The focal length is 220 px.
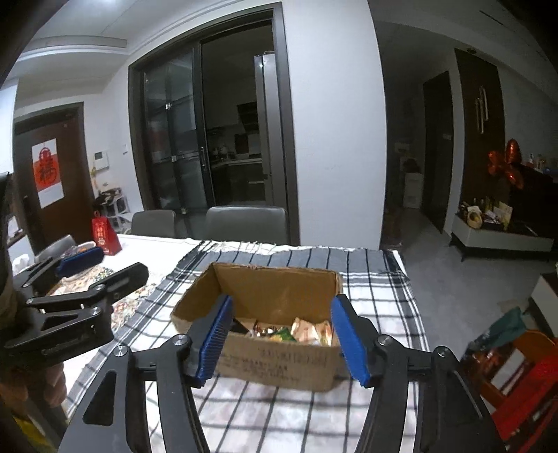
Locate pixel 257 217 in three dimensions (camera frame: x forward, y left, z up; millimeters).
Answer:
(810, 93, 83)

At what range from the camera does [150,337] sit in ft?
1.273

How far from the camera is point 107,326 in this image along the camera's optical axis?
0.079 meters

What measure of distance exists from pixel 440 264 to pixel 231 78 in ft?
13.253

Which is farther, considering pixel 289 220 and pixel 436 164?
pixel 436 164

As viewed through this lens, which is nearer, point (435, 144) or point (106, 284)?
point (106, 284)

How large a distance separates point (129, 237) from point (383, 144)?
61.75 inches

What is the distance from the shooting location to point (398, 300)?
44.6 centimetres

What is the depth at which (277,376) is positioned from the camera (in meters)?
0.267

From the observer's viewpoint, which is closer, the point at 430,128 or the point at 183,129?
the point at 183,129

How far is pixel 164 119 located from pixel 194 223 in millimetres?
1040

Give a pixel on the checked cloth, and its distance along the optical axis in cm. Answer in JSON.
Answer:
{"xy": [380, 300], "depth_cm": 45.8}

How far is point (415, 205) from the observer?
115.84 inches

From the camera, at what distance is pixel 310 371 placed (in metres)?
0.240

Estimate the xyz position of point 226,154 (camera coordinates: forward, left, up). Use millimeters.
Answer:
(3731, 1055, 1615)

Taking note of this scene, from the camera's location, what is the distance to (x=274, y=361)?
0.800 feet

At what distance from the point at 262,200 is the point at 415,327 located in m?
3.351

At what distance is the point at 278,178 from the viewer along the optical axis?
5.145ft
